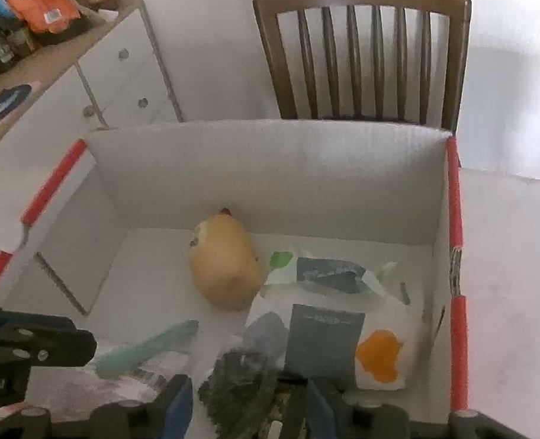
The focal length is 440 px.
which nearer the spot at (x=159, y=9) vs the spot at (x=371, y=136): the spot at (x=371, y=136)
real distance the spot at (x=293, y=140) to the spot at (x=318, y=265): 9cm
the spot at (x=120, y=420) z-depth: 8cm
